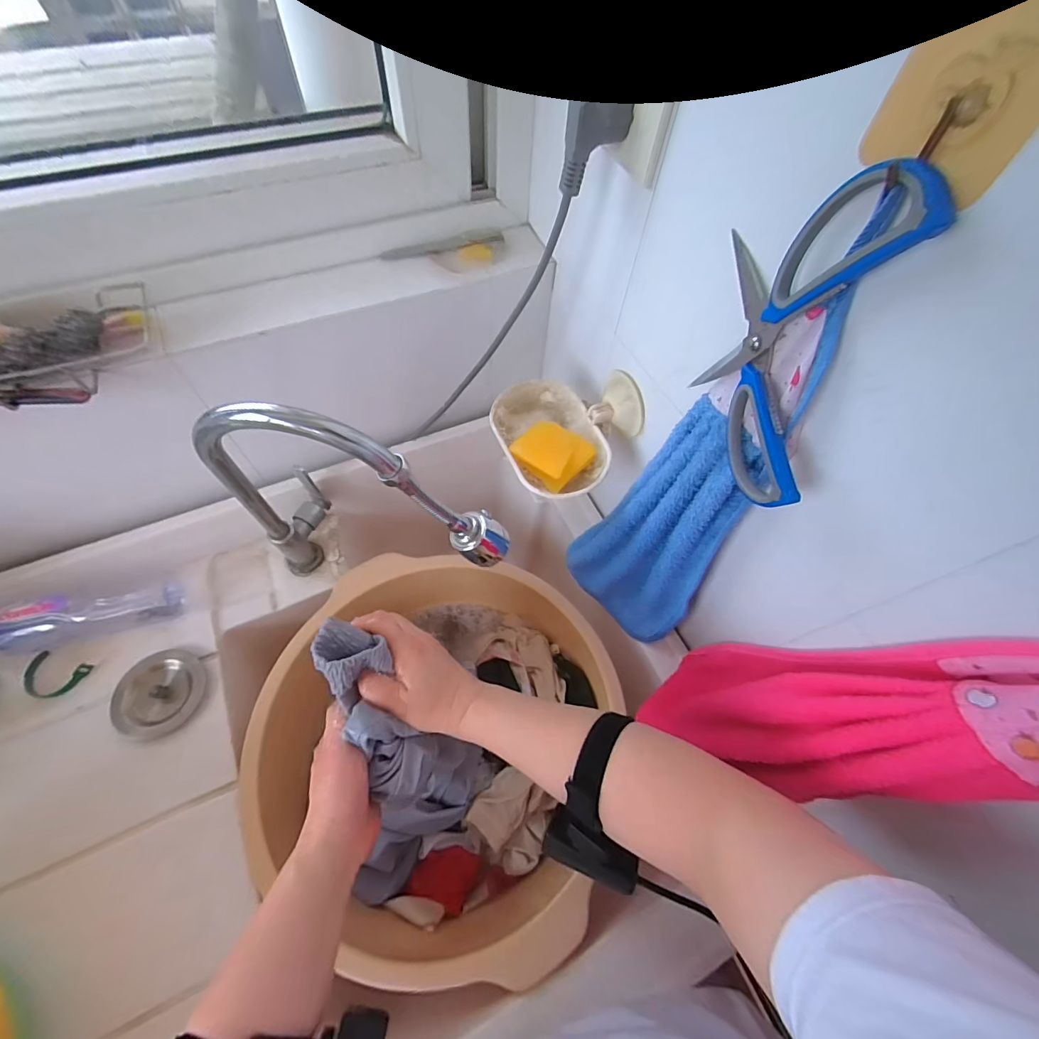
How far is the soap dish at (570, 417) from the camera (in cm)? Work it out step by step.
Opposite edges: (488, 419), (644, 419)
Physical size across the view ≈ 15.3 cm
Size in pixels = 644 - 488 = 156 px
Focal length ≈ 450 px
Distance = focal length * physical size / size in pixels = 450 * 15.3 / 156 = 44.1 cm
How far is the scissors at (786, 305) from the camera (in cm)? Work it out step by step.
Opposite edges: (927, 161), (741, 491)
Physical size across the view ≈ 20.8 cm
Size in pixels = sqrt((927 - 741)^2 + (491 - 161)^2) = 379 px
Distance = focal length * physical size / size in pixels = 450 * 20.8 / 379 = 24.7 cm
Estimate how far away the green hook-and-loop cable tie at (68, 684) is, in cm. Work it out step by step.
Opposite edges: (23, 673), (91, 673)
Physical size across the view ≈ 7.1 cm
Size in pixels = 91 - 23 = 68 px
Distance = focal length * physical size / size in pixels = 450 * 7.1 / 68 = 47.0 cm
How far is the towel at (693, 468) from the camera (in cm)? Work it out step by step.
Opposite edges: (853, 285), (585, 593)
Physical size across the view ≈ 35.0 cm
Size in pixels = sqrt((853 - 585)^2 + (593 - 285)^2) = 408 px
Distance = focal length * physical size / size in pixels = 450 * 35.0 / 408 = 38.6 cm
